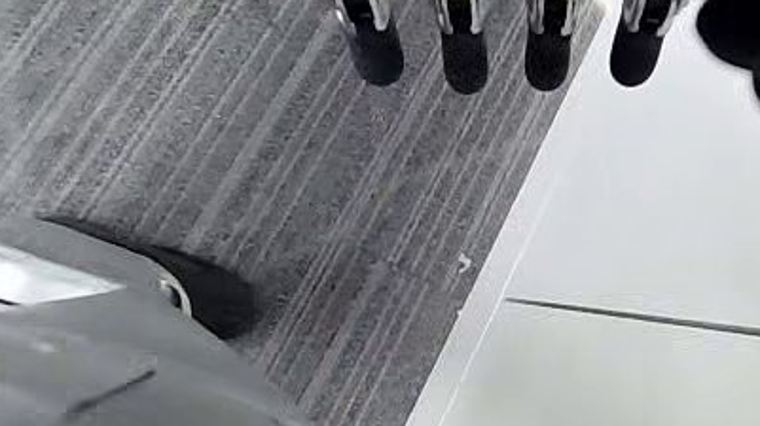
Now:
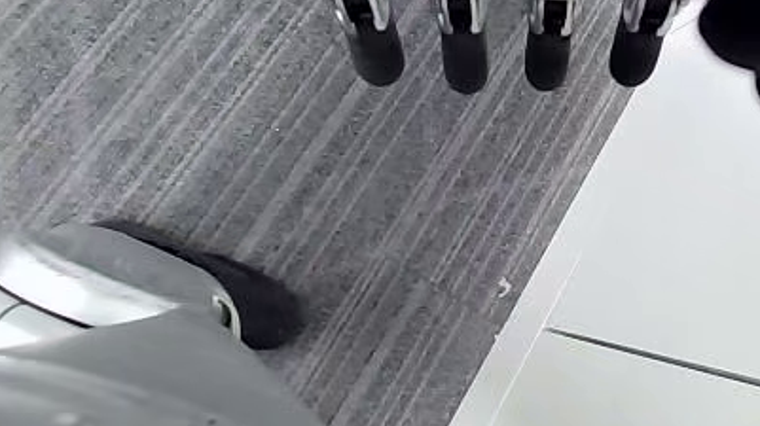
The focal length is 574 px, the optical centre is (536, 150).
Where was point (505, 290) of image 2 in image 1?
[465, 266]
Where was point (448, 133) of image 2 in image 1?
[396, 111]
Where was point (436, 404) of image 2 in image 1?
[402, 382]
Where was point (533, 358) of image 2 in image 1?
[494, 327]
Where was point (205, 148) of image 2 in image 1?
[144, 139]
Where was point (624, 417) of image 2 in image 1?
[573, 370]
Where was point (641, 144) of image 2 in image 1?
[590, 111]
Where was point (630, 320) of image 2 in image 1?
[579, 279]
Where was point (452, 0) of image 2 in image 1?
on the gripper
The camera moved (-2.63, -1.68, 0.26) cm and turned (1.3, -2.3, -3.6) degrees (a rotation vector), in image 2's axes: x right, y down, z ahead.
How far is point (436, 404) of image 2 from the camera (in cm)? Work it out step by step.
Match in image 1: (402, 382)
Lens distortion: small
With the camera's turn undone = (402, 382) rotated by (-1.3, 2.3, 3.6) degrees = (410, 387)
Shift in x = 410 - 436 = -26 px
Pixels from centre = 410 - 536 = -126 px
Depth = (focal length × move right - pixels from centre × move ahead) / shift = (574 × (-2.63) - (-126) × 0.26) / (-26) = (-1509.62 - (-32.76)) / (-26) = -1476.86 / (-26) = 56.8 cm
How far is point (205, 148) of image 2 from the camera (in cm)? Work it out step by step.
Match in image 1: (144, 139)
Lens distortion: small
With the camera's turn undone = (144, 139) rotated by (-1.3, 2.3, 3.6) degrees = (178, 129)
Shift in x = 178 - 205 = -27 px
Pixels from centre = 178 - 536 = -358 px
Depth = (focal length × move right - pixels from centre × move ahead) / shift = (574 × (-2.63) - (-358) × 0.26) / (-27) = (-1509.62 - (-93.08)) / (-27) = -1416.54 / (-27) = 52.5 cm
